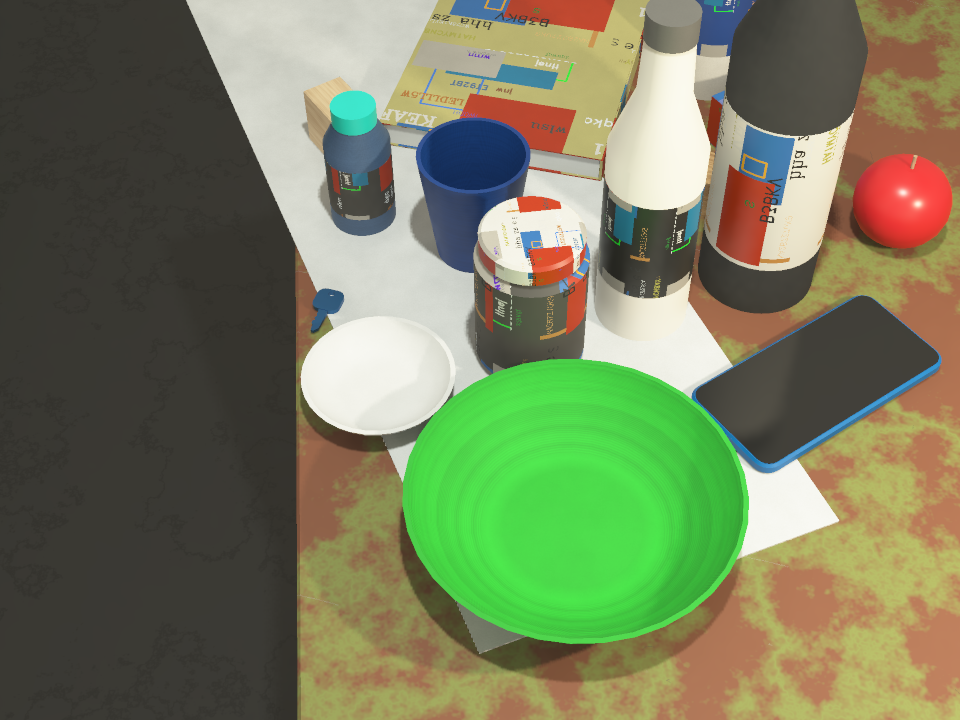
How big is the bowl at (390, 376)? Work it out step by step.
Actual size ≈ 9.4 cm
Opposite edges: (301, 376), (454, 376)
Size in pixels = 454 − 301 = 153 px
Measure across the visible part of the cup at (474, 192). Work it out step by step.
Actual size ≈ 6.5 cm
Opposite edges: (427, 204), (525, 181)
Size in pixels = √((525 − 427)² + (204 − 181)²) = 101 px
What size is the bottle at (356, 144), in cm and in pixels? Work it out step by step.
Actual size ≈ 10.2 cm
Opposite edges: (350, 91), (367, 235)
Size in pixels = √((367 − 350)² + (235 − 91)²) = 145 px
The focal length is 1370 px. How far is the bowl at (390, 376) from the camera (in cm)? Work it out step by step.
Depth = focal length × actual size ÷ size in pixels = 1370 × 9.4 ÷ 153 = 84.2 cm
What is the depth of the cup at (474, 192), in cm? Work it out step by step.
Depth = focal length × actual size ÷ size in pixels = 1370 × 6.5 ÷ 101 = 88.2 cm
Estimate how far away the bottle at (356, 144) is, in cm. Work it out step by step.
Depth = focal length × actual size ÷ size in pixels = 1370 × 10.2 ÷ 145 = 96.4 cm
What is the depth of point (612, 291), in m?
0.862
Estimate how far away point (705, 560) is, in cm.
75.1
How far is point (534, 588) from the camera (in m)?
0.760
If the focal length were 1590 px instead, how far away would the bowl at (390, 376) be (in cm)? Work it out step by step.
Depth = focal length × actual size ÷ size in pixels = 1590 × 9.4 ÷ 153 = 97.7 cm
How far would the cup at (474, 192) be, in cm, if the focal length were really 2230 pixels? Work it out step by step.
Depth = focal length × actual size ÷ size in pixels = 2230 × 6.5 ÷ 101 = 143.5 cm
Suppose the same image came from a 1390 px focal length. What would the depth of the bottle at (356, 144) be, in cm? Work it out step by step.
Depth = focal length × actual size ÷ size in pixels = 1390 × 10.2 ÷ 145 = 97.8 cm
